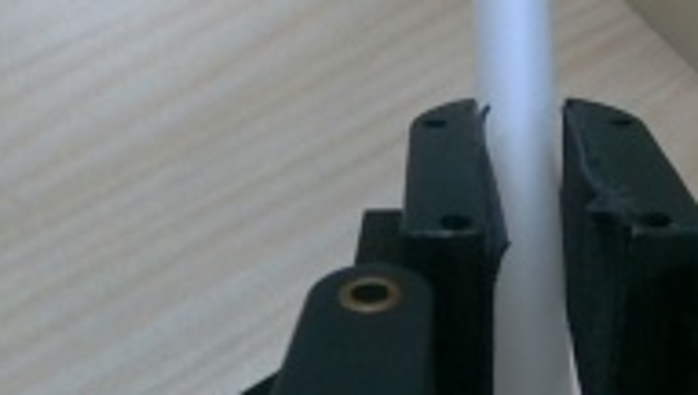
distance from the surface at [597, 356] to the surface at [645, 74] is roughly 15.5 cm
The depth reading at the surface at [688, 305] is 7.5 cm.
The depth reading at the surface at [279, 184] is 20.8 cm.
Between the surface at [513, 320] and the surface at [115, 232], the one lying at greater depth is the surface at [115, 232].
